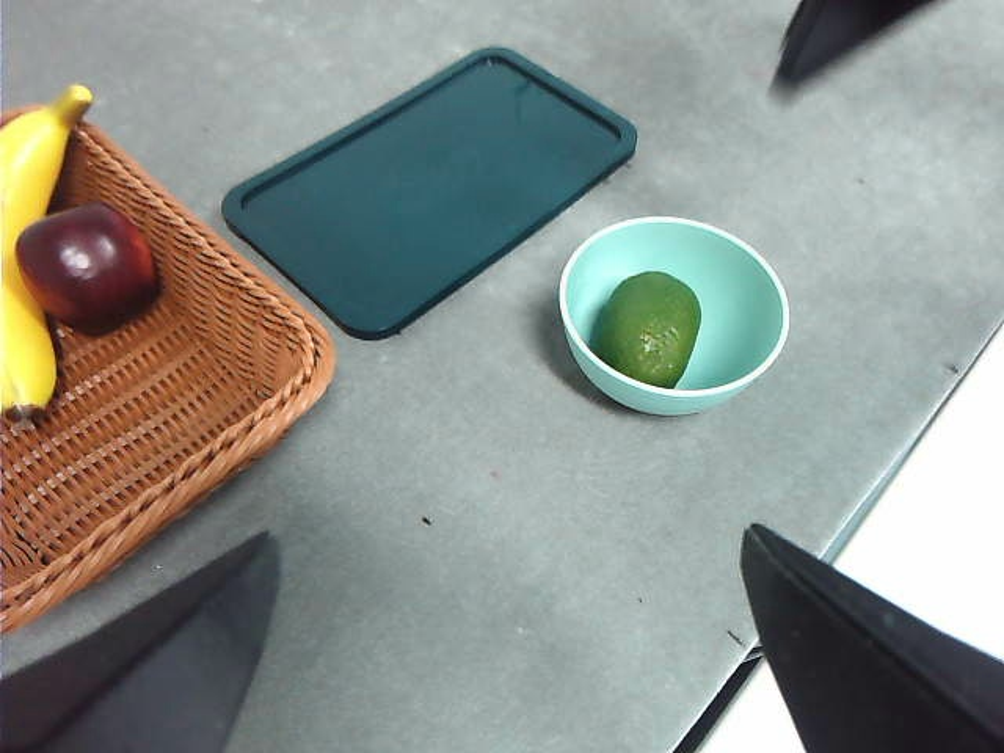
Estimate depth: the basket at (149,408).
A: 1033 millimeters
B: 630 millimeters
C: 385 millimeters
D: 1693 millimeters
C
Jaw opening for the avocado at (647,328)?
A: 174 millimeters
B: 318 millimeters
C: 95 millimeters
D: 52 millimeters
D
